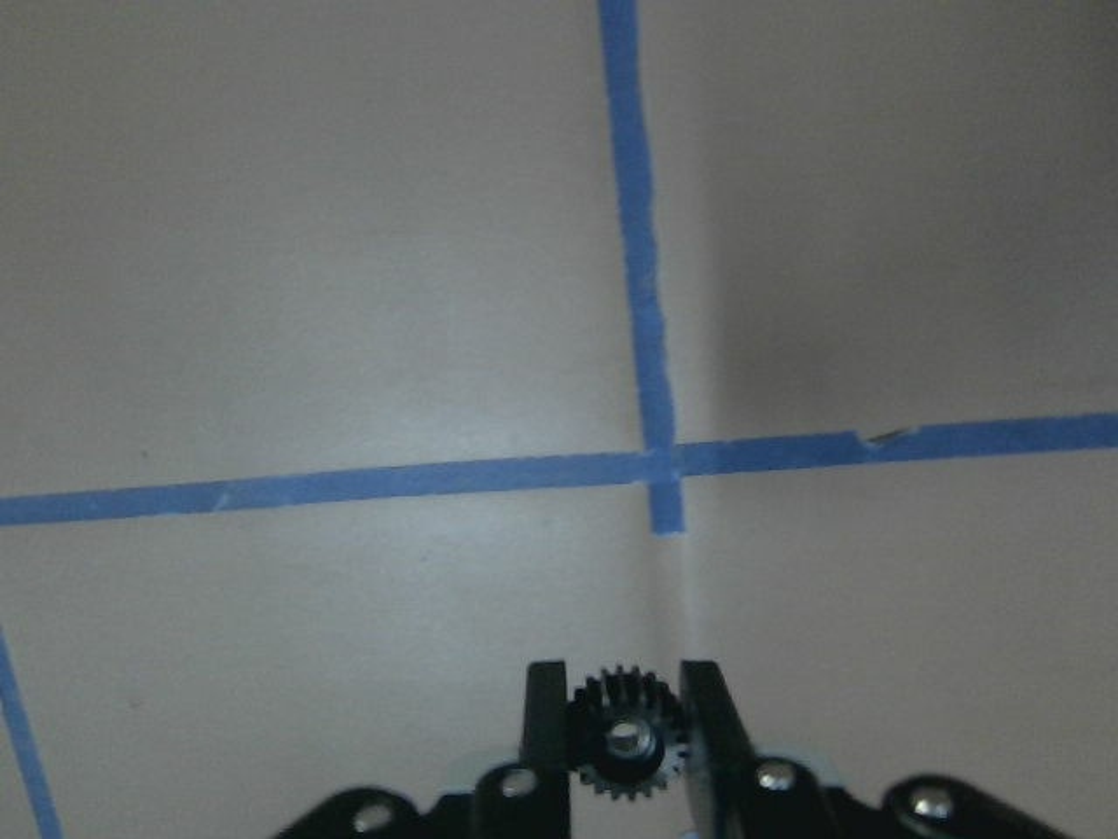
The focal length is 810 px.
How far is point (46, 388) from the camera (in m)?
0.260
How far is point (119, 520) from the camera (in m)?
0.267
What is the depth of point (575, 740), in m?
0.131
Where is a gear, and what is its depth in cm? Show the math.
Pixel: (626, 733)
Opposite edges: (628, 672), (628, 796)
Apparent span = 796 - 672 = 124 px
Physical span: about 2.0 cm
Depth = focal length * physical span / apparent span = 810 * 2.0 / 124 = 13.1 cm
